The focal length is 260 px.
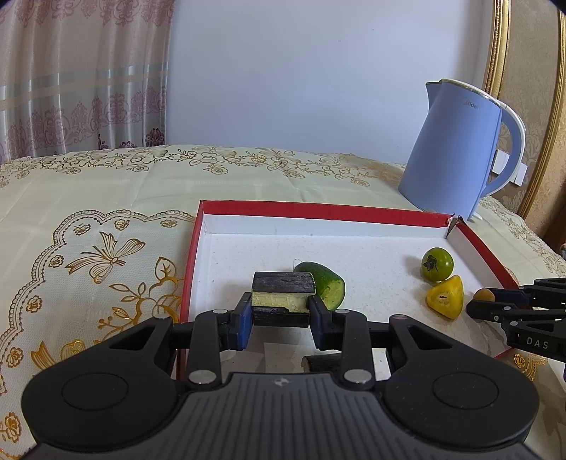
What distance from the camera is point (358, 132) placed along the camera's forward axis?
954 millimetres

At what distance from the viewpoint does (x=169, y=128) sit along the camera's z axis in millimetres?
1080

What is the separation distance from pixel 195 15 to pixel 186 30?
0.079m

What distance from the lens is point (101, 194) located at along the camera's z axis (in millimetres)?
278

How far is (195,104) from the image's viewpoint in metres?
1.000

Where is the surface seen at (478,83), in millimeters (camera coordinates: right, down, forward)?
(697, -538, 621)

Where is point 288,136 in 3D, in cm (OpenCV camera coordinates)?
(3.1, -40.0, 101.6)

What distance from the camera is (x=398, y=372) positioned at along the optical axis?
5.8cm

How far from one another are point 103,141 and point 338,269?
1.027m

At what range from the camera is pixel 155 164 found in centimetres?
36.8

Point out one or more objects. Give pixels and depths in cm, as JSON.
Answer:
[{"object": "blue kettle", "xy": [456, 148], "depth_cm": 33.7}, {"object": "shallow red-rimmed white tray", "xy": [318, 208], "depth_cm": 26.4}, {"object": "green tomato", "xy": [437, 264], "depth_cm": 22.8}]

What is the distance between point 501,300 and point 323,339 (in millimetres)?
225

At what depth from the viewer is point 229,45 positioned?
840 mm

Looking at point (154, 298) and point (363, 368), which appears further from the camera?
point (154, 298)

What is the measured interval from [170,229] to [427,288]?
26.4 cm

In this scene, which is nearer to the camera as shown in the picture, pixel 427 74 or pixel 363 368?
pixel 363 368

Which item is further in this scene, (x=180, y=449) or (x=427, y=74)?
(x=427, y=74)

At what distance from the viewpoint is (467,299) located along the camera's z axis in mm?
225
